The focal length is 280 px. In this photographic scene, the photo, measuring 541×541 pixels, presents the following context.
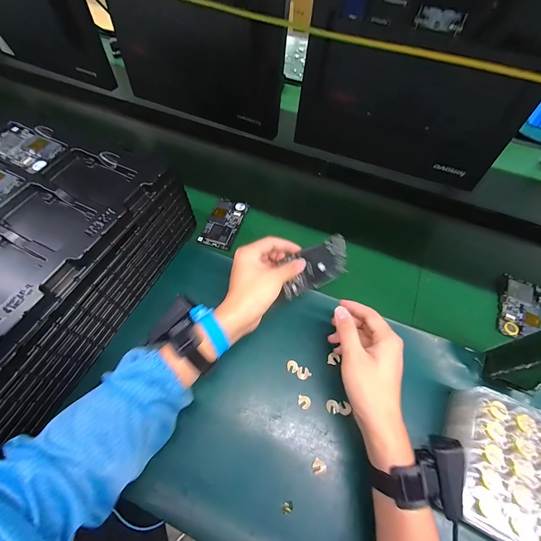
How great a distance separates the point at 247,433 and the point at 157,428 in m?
0.120

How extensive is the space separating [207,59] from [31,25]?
476 mm

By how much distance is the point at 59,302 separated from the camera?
33.9 cm

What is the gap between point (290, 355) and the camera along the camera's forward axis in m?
0.434

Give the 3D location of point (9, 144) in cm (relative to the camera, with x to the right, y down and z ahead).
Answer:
(-41.9, -20.2, 45.6)

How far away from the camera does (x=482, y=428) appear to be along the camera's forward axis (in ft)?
1.092

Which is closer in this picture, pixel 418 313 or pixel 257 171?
pixel 418 313

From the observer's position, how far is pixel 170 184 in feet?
1.421

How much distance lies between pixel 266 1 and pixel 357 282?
491 millimetres

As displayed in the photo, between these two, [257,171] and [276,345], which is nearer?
[276,345]

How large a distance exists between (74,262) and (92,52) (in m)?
0.615

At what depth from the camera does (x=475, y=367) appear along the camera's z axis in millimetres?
422

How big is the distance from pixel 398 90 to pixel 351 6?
14.5cm

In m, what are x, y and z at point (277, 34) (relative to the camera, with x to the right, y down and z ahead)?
(0.012, -0.408, 0.492)

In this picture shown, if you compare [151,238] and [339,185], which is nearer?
[151,238]

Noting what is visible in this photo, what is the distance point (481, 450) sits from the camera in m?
0.321

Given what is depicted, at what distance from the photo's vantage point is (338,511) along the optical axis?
0.344m

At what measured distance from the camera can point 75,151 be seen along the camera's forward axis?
1.476 feet

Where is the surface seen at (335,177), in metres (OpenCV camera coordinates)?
(0.149, -0.214, 0.658)

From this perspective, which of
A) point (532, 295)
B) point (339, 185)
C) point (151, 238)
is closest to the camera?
point (151, 238)

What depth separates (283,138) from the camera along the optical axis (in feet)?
2.048

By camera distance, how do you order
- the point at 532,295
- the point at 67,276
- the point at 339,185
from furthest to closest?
the point at 339,185 → the point at 532,295 → the point at 67,276

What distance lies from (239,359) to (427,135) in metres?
0.514
